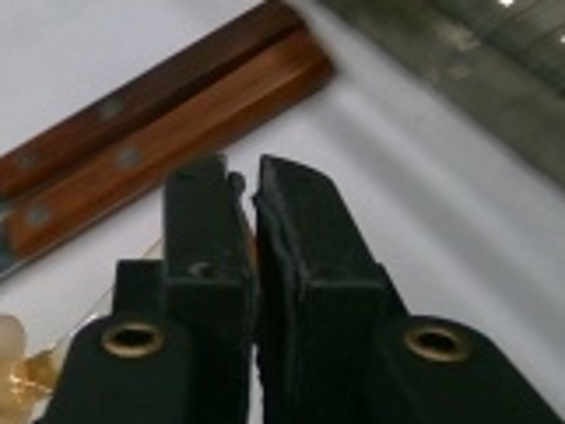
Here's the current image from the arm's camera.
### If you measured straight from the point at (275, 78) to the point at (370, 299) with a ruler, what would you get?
about 13.3 cm

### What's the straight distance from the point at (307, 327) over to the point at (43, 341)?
about 12.0 cm

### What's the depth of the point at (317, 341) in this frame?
about 7.5 cm

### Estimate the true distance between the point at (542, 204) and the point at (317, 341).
about 12.4 cm

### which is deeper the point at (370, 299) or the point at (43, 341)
the point at (43, 341)

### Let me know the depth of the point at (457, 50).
about 18.4 cm

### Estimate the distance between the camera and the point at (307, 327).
about 7.5 cm

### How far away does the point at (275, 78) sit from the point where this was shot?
about 20.0 cm

